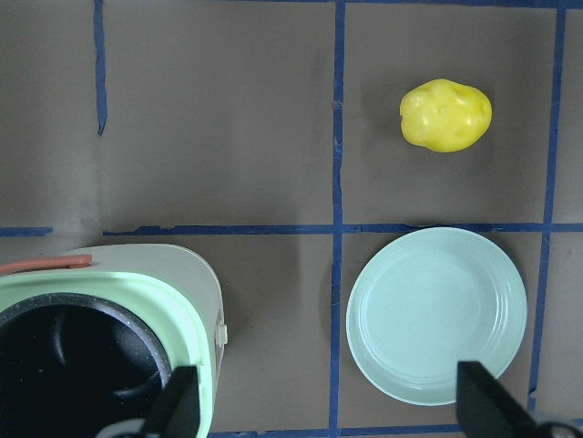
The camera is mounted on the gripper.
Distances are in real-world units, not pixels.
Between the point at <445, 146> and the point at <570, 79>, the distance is 173 mm.
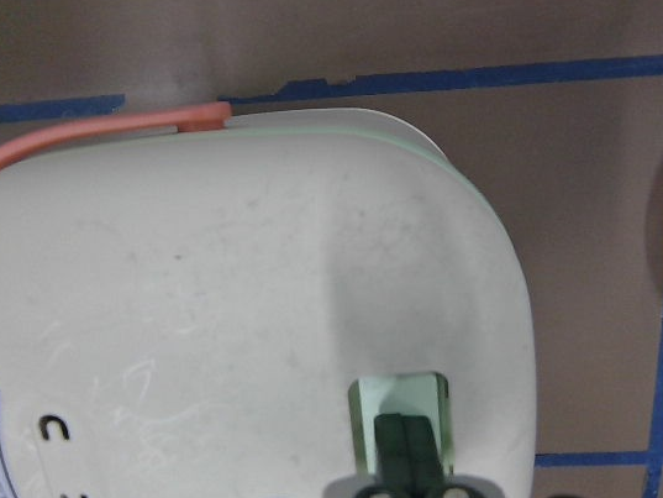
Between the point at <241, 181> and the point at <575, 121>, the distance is 221 mm.
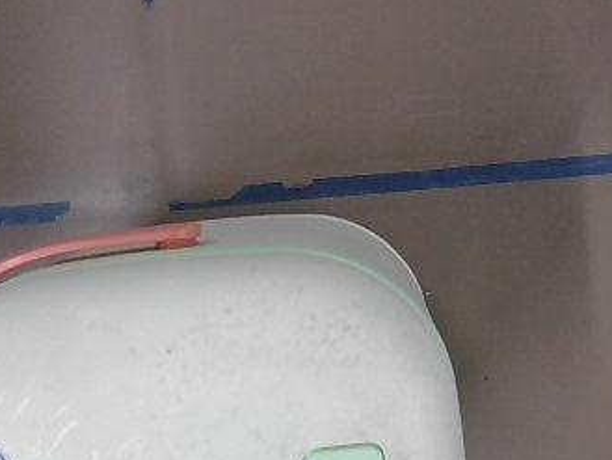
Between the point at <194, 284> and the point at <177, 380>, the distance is 31 mm.
